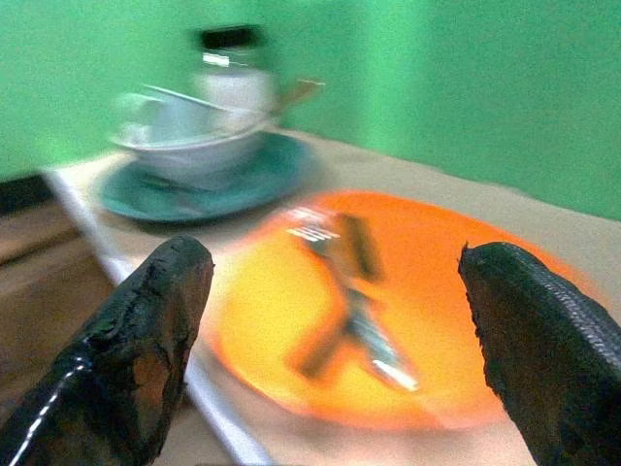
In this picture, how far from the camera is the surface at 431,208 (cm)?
31.4cm.
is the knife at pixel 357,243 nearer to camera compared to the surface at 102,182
Yes.
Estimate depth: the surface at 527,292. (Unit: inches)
2.9in.
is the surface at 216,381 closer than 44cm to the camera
Yes.
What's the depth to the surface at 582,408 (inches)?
2.4in.
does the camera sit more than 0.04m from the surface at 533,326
Yes.
